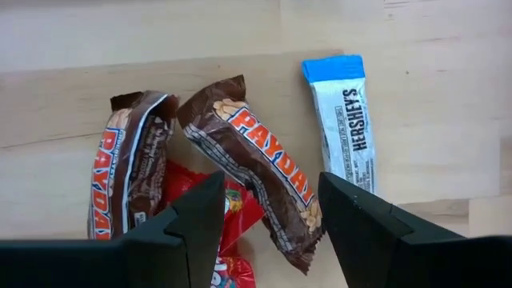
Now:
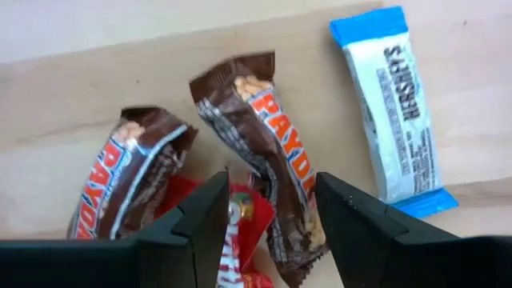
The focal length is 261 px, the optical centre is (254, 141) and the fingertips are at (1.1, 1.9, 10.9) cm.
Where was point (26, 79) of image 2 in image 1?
[20, 89]
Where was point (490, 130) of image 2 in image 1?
[422, 162]
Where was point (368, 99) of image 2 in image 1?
[326, 129]
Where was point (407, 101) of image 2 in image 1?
[357, 135]
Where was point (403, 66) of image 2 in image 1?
[357, 106]
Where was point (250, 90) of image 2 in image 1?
[228, 110]
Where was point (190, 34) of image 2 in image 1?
[177, 62]
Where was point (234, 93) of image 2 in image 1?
[214, 115]
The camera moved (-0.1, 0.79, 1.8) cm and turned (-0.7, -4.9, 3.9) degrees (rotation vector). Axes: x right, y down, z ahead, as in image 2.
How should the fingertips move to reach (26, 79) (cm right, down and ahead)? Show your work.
Same point in image 1: (20, 89)
Lens distortion: small
Without the rotation = (20, 89) rotated by (0.7, 4.9, -3.9) degrees = (54, 104)
Shift in x = 54 - 26 = 28 px
Pixels from centre = 54 - 254 = -200 px
Depth = (focal length * move right - pixels from centre * move ahead) / shift = (261 * (-0.1) - (-200) * 1.8) / 28 = (-26.1 - (-360)) / 28 = 333.9 / 28 = 11.9 cm
Right of the camera = (x - centre x) * depth / focal length = (26 - 254) * 11.9 / 261 = -10.4 cm
Down from the camera = (y - centre y) * depth / focal length = (79 - 141) * 11.9 / 261 = -2.8 cm
Offset = (right, down, depth) - fingertips = (-10.4, -2.8, 11.9) - (1.1, 1.9, 10.9) = (-11.5, -4.7, 1.0) cm
Between the fingers? no
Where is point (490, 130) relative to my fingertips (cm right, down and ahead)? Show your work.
Same point in image 1: (422, 162)
Lens distortion: small
Without the rotation = (422, 162) rotated by (0.7, 4.9, -3.9) degrees = (456, 147)
Shift in x = 456 - 490 = -34 px
Pixels from centre = 456 - 254 = 202 px
Depth = (focal length * move right - pixels from centre * move ahead) / shift = (261 * (-0.1) - 202 * 1.8) / (-34) = (-26.1 - 363.6) / (-34) = -389.7 / (-34) = 11.5 cm
Right of the camera = (x - centre x) * depth / focal length = (490 - 254) * 11.5 / 261 = 10.4 cm
Down from the camera = (y - centre y) * depth / focal length = (130 - 141) * 11.5 / 261 = -0.5 cm
Offset = (right, down, depth) - fingertips = (10.4, -0.5, 11.5) - (1.1, 1.9, 10.9) = (9.3, -2.4, 0.6) cm
Between the fingers? no
